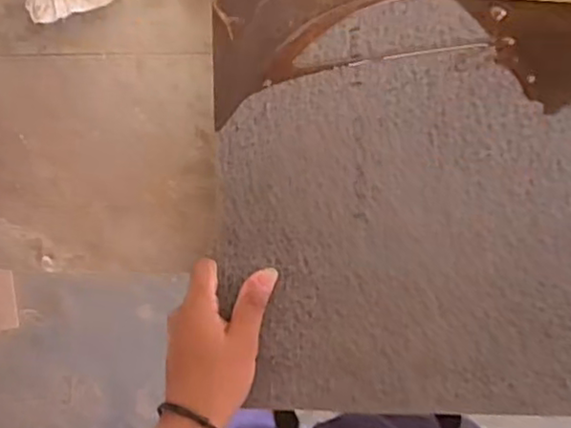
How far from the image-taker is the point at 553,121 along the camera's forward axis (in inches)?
20.82

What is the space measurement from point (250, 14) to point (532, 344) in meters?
0.323

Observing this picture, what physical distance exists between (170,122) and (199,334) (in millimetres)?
199

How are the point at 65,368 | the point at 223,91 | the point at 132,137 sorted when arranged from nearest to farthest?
the point at 223,91
the point at 132,137
the point at 65,368

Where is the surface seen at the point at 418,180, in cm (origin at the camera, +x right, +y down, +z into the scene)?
(10.0, -2.8, 52.1)

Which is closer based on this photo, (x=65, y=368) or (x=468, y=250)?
(x=468, y=250)

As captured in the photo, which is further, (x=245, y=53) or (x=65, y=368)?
(x=65, y=368)

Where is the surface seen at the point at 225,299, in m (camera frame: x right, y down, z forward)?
(-0.049, 0.065, 0.503)

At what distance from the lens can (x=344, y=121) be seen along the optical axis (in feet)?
1.686

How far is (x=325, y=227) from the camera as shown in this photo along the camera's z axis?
1.683ft

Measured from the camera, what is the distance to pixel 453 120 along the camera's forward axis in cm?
52.4

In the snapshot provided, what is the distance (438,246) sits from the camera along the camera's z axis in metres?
0.521

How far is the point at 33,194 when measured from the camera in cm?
55.0

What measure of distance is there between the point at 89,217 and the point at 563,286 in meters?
0.381

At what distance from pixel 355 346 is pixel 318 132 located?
16.4 cm

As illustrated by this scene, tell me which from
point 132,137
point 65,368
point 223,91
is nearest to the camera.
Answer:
point 223,91

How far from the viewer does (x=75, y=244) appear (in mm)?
557

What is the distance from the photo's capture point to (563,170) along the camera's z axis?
1.736 feet

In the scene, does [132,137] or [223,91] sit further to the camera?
[132,137]

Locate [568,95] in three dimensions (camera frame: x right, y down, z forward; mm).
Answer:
(213, -94, 530)

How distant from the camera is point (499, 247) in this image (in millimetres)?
523

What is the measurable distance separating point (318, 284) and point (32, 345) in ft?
3.386

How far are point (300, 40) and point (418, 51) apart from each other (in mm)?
92
